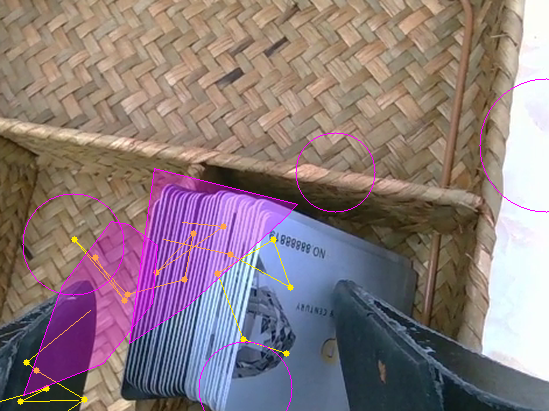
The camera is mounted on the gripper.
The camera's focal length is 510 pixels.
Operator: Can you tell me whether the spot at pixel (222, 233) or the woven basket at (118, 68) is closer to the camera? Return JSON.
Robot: {"estimate": "spot at pixel (222, 233)"}
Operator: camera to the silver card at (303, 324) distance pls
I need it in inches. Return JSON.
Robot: {"estimate_in": 5.5}
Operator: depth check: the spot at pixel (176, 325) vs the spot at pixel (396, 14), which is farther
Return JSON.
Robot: {"estimate": "spot at pixel (396, 14)"}
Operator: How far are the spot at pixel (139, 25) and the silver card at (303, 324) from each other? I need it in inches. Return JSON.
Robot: {"estimate_in": 6.0}
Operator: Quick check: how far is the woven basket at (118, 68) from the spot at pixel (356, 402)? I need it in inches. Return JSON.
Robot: {"estimate_in": 6.5}
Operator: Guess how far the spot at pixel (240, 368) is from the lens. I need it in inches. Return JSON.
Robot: {"estimate_in": 4.9}
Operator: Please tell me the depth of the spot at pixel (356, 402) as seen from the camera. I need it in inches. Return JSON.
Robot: {"estimate_in": 4.9}
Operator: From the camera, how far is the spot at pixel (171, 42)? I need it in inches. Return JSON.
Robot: {"estimate_in": 8.5}
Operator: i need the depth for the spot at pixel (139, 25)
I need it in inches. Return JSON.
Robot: {"estimate_in": 8.6}
